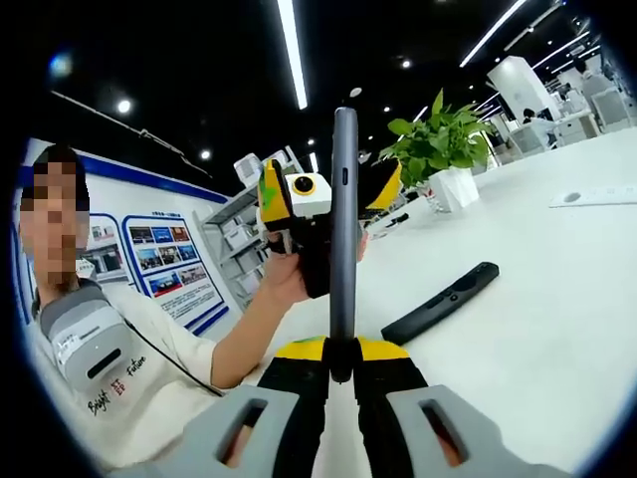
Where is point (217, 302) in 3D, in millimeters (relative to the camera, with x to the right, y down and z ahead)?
(-1306, 637, 1985)

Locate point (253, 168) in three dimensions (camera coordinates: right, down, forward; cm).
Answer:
(-105.2, -96.2, 240.2)

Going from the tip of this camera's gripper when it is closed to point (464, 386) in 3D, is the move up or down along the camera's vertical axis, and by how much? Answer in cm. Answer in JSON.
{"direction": "down", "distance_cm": 4.3}

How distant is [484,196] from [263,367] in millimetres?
706

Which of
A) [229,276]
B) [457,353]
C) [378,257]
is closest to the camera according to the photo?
[457,353]

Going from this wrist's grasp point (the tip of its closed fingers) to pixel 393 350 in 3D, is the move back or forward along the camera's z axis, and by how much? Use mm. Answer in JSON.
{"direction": "back", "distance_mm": 39}

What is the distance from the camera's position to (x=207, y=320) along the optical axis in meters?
1.67

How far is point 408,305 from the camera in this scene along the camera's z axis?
259 millimetres

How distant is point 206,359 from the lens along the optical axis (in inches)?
10.96

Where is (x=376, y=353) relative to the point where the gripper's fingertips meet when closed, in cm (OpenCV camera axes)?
(0.8, -0.5, -4.1)

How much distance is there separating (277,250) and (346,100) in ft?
12.97

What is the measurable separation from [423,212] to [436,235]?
1.574 feet

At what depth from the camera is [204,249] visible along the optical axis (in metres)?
2.22

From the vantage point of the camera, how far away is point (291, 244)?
0.735 feet

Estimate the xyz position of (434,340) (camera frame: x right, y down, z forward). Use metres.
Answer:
(0.093, 0.091, 0.168)

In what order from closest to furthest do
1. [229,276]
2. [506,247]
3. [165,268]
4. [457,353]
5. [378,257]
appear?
[457,353], [506,247], [378,257], [165,268], [229,276]

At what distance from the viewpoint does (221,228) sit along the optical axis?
2910 millimetres

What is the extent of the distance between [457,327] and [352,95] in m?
3.78

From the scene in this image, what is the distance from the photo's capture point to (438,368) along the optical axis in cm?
13.2

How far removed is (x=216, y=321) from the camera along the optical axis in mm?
1794

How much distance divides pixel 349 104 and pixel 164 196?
3455 mm

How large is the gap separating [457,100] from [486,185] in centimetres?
571.0

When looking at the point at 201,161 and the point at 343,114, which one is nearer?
the point at 343,114

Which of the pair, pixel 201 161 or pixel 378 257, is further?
pixel 201 161

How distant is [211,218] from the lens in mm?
2427

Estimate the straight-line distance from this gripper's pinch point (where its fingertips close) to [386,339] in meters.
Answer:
0.10

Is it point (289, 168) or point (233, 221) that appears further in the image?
point (233, 221)
